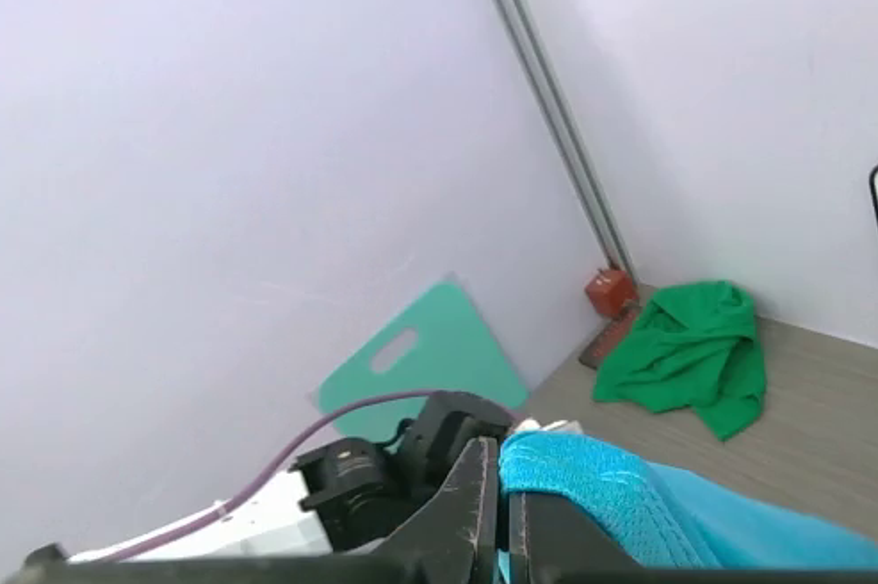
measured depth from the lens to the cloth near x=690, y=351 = 92.7 centimetres
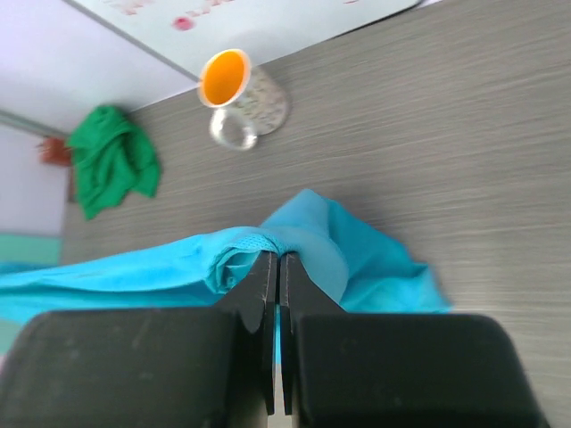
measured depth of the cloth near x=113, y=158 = 69.7 centimetres
